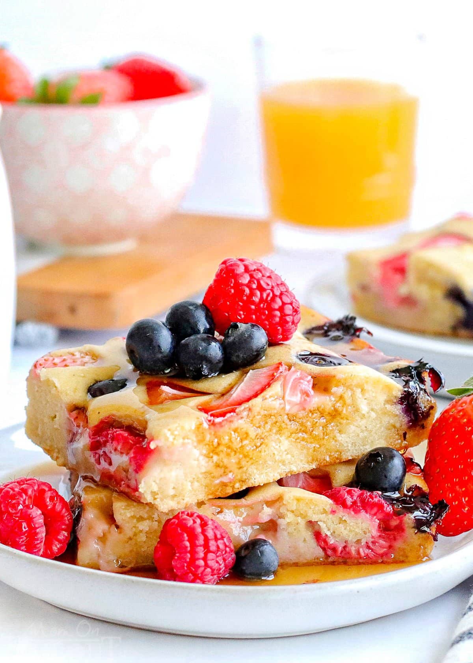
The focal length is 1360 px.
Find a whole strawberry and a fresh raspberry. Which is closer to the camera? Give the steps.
Whole strawberry: pixel (152, 77), depth ~ 56.3 cm
Fresh raspberry: pixel (252, 299), depth ~ 34.4 cm
Comparison: 34.4 < 56.3
Closer: fresh raspberry
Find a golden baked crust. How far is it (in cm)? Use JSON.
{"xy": [238, 435], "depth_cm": 32.7}
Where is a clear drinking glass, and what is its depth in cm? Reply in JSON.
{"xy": [337, 140], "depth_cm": 60.5}
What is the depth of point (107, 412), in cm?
33.0
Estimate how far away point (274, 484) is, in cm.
33.4
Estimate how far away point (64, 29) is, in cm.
69.3
